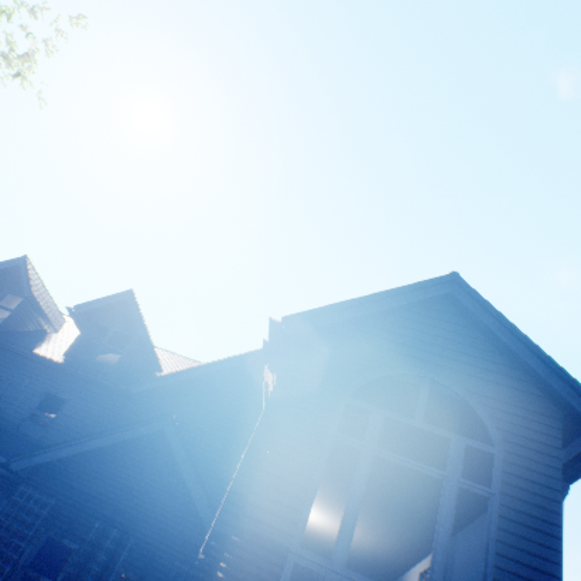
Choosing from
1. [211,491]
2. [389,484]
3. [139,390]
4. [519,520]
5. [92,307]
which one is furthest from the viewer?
[92,307]

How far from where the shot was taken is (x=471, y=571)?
10159 mm

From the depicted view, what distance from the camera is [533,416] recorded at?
7469 mm

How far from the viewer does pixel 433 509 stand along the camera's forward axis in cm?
1151

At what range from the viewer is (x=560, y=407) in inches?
296

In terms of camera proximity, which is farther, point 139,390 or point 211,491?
point 139,390

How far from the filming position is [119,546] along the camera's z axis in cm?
909

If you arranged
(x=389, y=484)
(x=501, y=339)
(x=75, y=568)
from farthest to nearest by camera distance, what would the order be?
(x=389, y=484), (x=75, y=568), (x=501, y=339)

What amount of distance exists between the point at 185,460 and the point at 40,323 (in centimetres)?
1147

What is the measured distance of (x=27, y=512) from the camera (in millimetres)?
9419

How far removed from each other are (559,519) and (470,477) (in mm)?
3205

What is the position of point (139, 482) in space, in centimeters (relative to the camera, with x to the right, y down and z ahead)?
(-348, 443, 995)

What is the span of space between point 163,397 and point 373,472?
22.4 ft

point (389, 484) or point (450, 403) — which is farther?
point (389, 484)

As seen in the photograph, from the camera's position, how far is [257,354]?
1479cm

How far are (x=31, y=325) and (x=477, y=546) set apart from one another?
16718 millimetres

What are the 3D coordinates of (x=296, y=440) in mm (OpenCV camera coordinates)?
(65, 2375, 7036)

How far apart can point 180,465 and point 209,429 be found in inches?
147

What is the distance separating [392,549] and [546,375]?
35.4 feet

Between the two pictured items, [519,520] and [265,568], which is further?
[519,520]

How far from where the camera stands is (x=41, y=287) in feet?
59.2

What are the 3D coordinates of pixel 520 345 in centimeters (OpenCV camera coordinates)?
(374, 94, 772)

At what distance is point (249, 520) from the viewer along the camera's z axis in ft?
20.5
